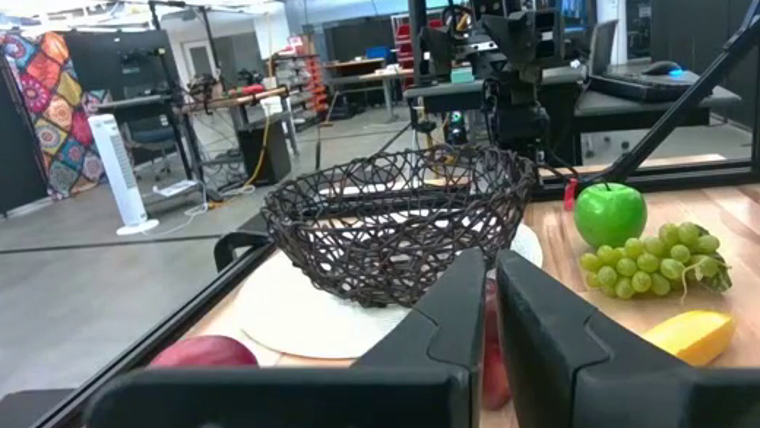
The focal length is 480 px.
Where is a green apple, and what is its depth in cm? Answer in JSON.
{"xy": [610, 211], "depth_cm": 42.9}
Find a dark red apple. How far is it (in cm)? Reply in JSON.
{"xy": [200, 351], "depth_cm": 31.0}
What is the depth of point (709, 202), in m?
0.49
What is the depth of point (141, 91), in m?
3.67
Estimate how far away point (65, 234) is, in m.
3.00
